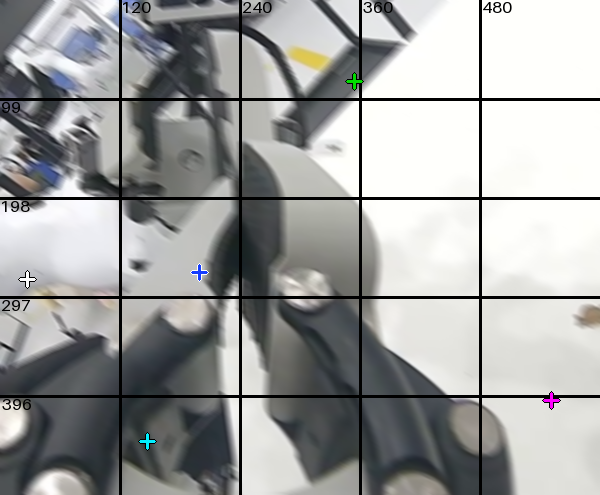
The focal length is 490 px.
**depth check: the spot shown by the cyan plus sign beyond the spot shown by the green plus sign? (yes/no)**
No.

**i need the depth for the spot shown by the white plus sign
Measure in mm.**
390

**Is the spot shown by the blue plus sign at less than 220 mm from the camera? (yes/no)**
Yes.

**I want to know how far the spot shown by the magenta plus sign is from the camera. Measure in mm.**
250

